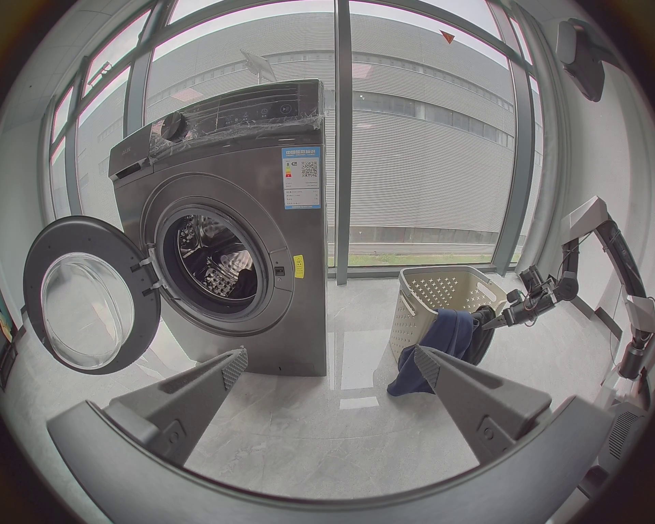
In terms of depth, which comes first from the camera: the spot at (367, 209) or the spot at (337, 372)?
the spot at (337, 372)
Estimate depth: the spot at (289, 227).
33.6 cm
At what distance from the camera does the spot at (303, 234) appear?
34.3 cm
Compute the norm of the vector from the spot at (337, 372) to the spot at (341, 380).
3.9 cm
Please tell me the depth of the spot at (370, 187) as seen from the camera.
104.8 cm
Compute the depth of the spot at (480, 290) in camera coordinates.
58.3 cm
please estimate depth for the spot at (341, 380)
58.5 cm
